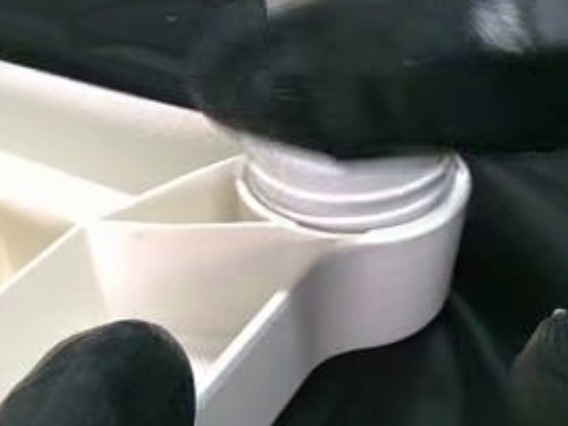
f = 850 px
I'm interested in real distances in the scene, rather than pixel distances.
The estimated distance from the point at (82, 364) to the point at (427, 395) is 132 millimetres.
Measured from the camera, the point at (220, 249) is 175 millimetres away.
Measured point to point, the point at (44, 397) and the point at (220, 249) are 99 millimetres apart.
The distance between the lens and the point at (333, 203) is 172 millimetres.
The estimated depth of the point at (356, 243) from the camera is 176 millimetres.
